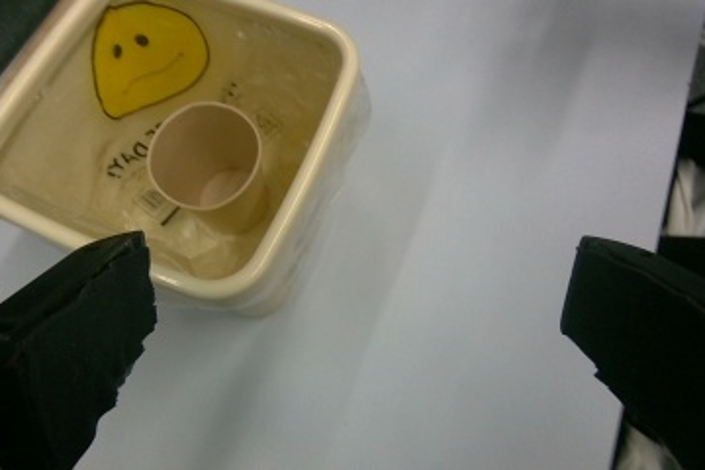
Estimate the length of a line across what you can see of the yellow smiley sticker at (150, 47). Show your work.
True span: about 6.7 cm
Endpoints: (95, 70), (199, 28)
Span in pixels = sqrt((199 - 95)^2 + (70 - 28)^2) = 112 px
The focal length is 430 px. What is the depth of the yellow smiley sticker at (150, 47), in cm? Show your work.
Distance from the camera = focal length * true span / span in pixels = 430 * 6.7 / 112 = 25.7 cm
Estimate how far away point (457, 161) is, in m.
0.36
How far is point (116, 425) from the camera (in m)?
0.30
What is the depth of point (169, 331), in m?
0.32
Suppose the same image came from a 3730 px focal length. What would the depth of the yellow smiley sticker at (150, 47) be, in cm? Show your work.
Distance from the camera = focal length * true span / span in pixels = 3730 * 6.7 / 112 = 223.1 cm
